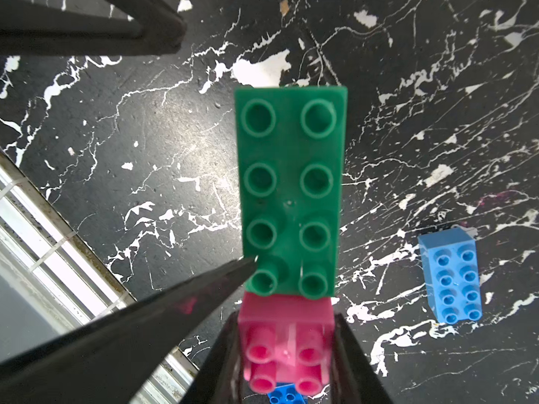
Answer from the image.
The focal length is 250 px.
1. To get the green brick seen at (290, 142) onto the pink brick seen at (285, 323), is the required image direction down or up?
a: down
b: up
a
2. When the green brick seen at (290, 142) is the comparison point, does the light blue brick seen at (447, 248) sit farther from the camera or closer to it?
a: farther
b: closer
a
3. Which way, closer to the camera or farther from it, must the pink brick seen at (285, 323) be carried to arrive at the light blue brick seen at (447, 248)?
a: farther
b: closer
a
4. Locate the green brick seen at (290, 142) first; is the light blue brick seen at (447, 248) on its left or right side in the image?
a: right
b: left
a
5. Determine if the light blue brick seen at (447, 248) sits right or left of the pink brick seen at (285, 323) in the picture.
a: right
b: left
a
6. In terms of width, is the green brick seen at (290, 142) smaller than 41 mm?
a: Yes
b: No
a
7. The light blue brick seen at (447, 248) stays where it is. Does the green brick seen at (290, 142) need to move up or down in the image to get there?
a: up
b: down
b
